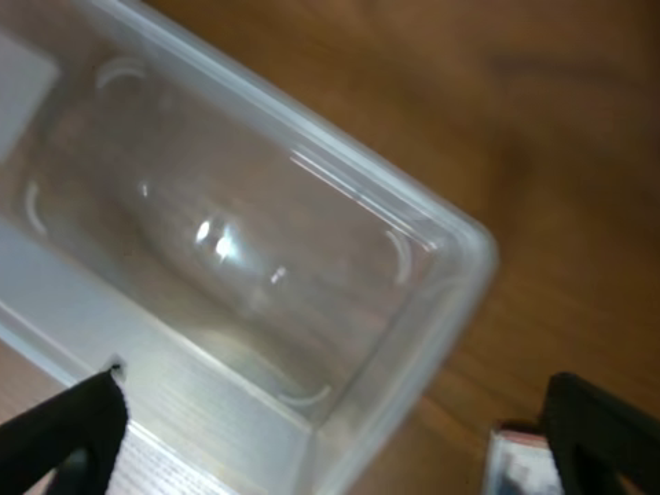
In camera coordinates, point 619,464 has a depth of 0.070 metres.
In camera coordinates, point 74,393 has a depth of 0.081 metres.
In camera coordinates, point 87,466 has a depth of 0.085 metres.
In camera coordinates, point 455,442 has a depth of 0.323 metres.
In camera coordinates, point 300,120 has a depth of 0.330 metres.
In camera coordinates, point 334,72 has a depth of 0.329 metres.
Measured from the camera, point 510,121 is 0.319 metres away.
